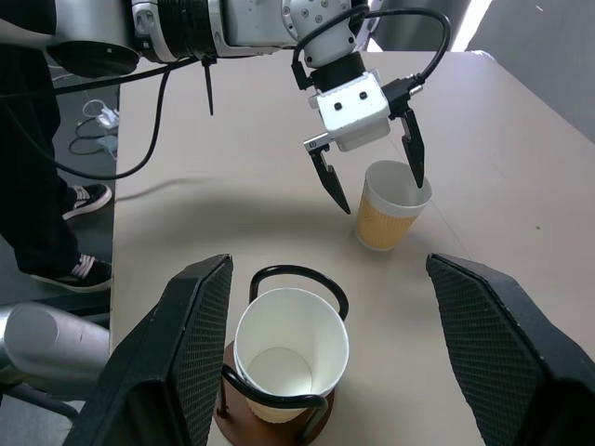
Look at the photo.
Operator: Tell me the distance from the viewpoint to the spot at (x=341, y=268).
[A] 404 mm [B] 270 mm
Robot: [A] 404 mm
Operator: Tell me the distance from the viewpoint to the spot at (x=33, y=369).
[A] 892 mm [B] 408 mm
Robot: [B] 408 mm
Operator: Tell me the distance from the viewpoint to the spot at (x=113, y=325).
[A] 154 mm [B] 333 mm [C] 72 mm [D] 33 mm
Robot: [B] 333 mm
Operator: Tell me the distance from the viewpoint to the spot at (x=205, y=295).
[A] 151 mm [B] 78 mm
Robot: [B] 78 mm
